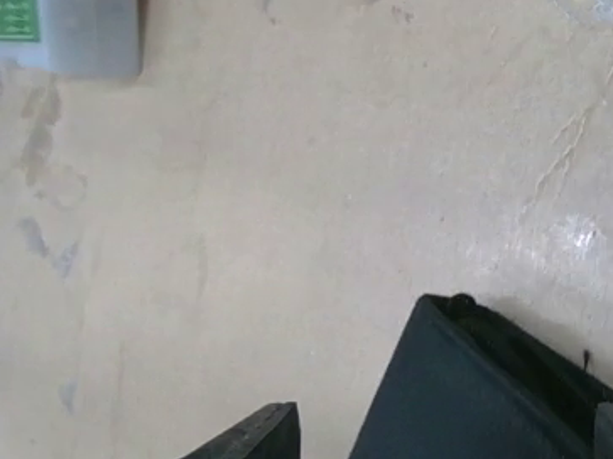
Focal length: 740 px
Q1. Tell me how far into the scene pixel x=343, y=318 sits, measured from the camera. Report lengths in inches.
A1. Estimated at 10.0 inches.

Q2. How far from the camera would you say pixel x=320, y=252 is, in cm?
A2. It's roughly 26.6 centimetres from the lens.

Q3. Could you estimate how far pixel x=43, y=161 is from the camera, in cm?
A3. Roughly 43.3 centimetres from the viewpoint.

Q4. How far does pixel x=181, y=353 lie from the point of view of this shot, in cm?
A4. It's 32.8 centimetres away.

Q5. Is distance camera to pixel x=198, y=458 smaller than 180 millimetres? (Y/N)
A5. Y

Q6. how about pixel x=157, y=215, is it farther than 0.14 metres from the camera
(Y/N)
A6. Y

